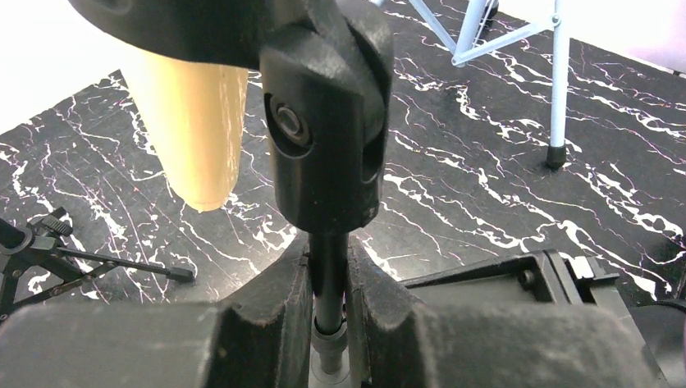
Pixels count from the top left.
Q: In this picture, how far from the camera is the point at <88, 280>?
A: approximately 0.32 meters
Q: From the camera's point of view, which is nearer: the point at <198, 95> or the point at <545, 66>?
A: the point at <198, 95>
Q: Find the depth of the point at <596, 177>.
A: approximately 0.40 meters
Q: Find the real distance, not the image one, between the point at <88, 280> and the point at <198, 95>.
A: approximately 0.33 meters
